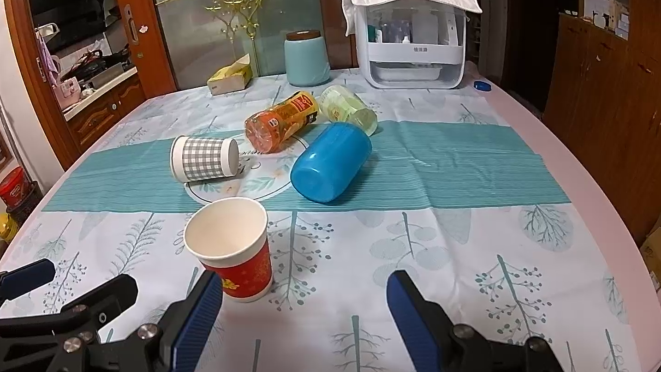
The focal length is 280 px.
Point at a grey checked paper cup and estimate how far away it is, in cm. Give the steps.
Location: (205, 159)
Edges: (202, 137), (207, 180)
Apparent size = sqrt((207 - 202)^2 + (180 - 137)^2) = 43 px
True size ≈ 6.0 cm
Distance = focal length * true size / apparent size = 280 * 6.0 / 43 = 39.1 cm
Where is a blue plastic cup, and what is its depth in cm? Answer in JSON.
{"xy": [331, 163], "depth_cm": 31.2}
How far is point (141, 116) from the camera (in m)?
0.714
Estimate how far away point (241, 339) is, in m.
0.218
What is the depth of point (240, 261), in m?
0.202
